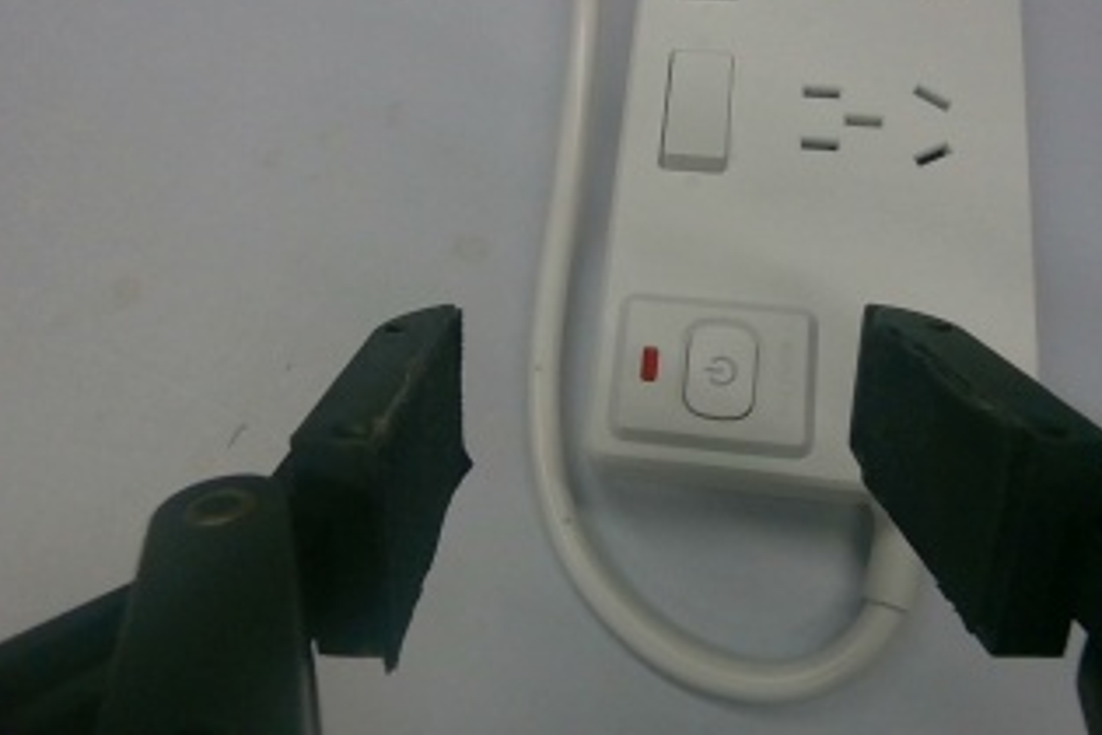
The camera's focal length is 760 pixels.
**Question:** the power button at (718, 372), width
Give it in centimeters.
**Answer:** approximately 1.2cm

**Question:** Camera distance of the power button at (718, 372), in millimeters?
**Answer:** approximately 142mm

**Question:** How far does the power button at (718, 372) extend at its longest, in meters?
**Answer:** approximately 0.018m

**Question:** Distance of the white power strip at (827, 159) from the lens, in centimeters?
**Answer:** approximately 15.6cm

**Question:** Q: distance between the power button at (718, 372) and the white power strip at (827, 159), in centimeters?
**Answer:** approximately 5.1cm

